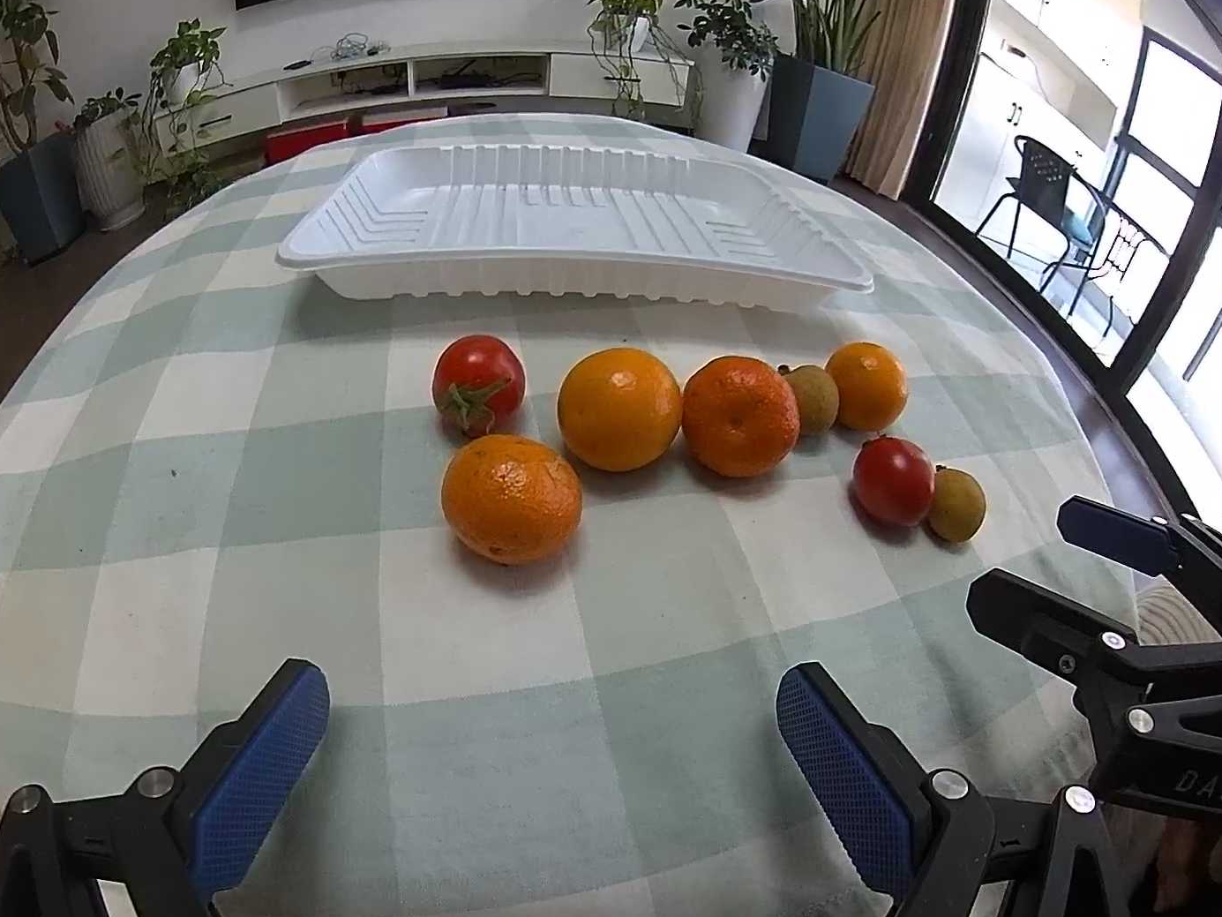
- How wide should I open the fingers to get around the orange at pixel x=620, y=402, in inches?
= 1.6
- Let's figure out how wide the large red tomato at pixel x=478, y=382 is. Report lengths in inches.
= 1.3
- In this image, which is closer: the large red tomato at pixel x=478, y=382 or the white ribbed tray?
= large red tomato
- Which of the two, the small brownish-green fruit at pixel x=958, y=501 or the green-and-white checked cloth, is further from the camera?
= small brownish-green fruit
